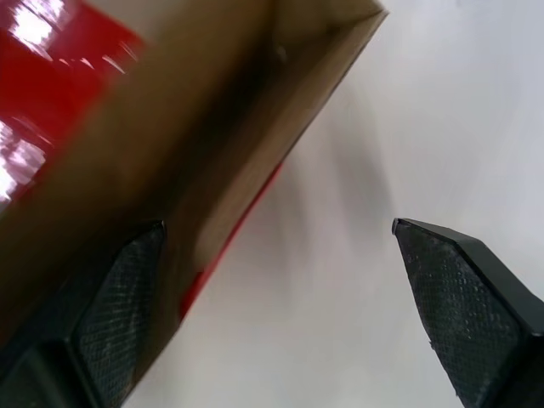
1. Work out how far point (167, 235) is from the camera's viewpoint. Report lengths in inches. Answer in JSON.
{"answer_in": 3.7}
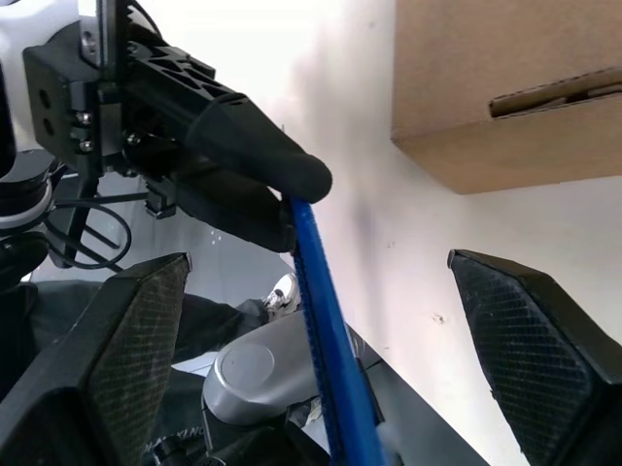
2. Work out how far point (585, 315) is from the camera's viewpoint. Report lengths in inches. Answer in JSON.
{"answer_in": 2.6}
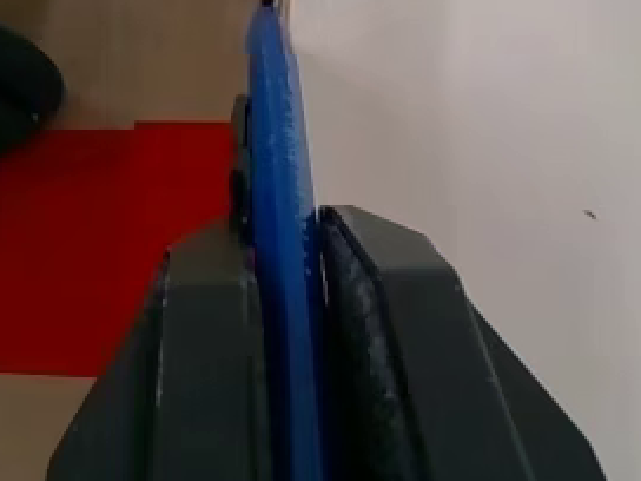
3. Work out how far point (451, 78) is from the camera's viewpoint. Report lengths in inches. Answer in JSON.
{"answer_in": 9.3}
